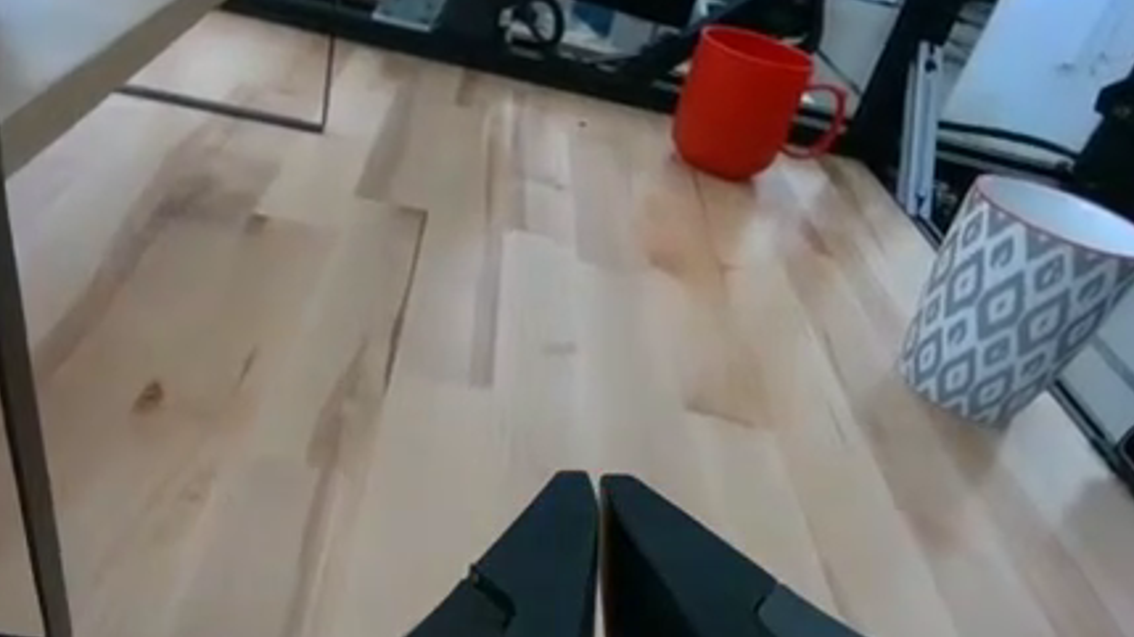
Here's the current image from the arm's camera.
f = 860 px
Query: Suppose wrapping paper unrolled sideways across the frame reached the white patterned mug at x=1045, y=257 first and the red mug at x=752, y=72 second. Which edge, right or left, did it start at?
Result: right
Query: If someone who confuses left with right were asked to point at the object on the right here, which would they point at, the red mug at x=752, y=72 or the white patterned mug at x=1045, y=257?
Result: the red mug
